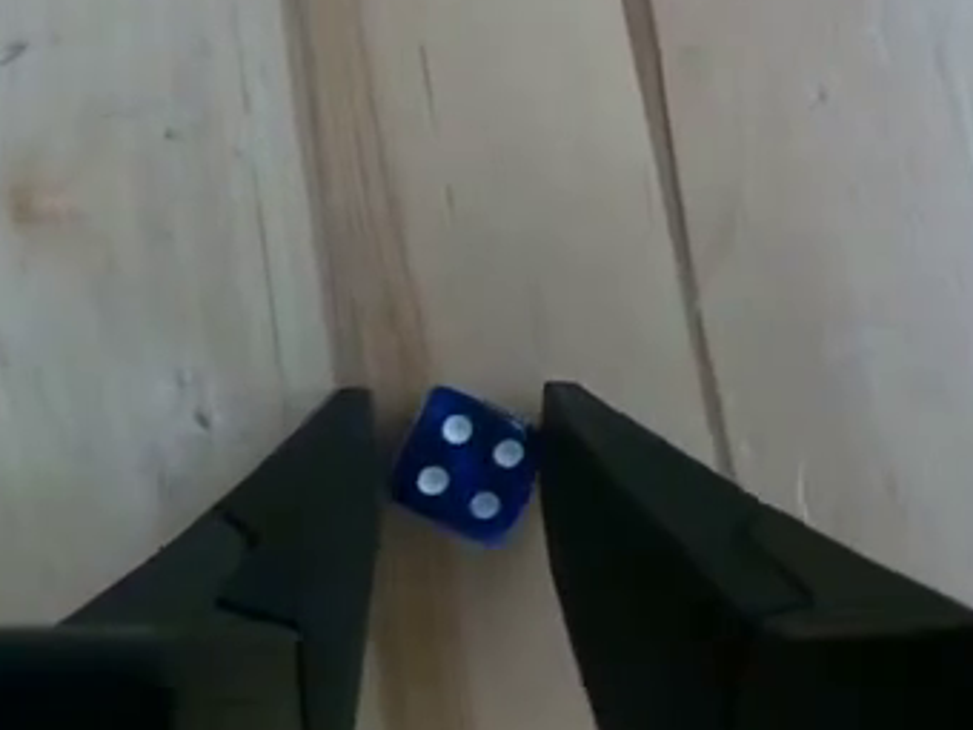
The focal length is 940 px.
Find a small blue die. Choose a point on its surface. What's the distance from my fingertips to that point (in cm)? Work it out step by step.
Where the fingertips would meet: at (481, 444), depth ≈ 10.9 cm
Small blue die: at (465, 473), depth ≈ 9.8 cm
Ahead = object depth - fingertip depth = 9.8 - 10.9 = -1.1 cm
Right of the fingertips ≈ -0.3 cm
Down from the fingertips ≈ 0.1 cm
Straight-line distance = √(ahead² + right² + down²) = √((-1.1)² + (-0.3)² + 0.1²) = 1.1 cm
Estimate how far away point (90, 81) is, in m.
0.113
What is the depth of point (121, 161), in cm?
11.1
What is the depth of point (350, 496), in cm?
8.3
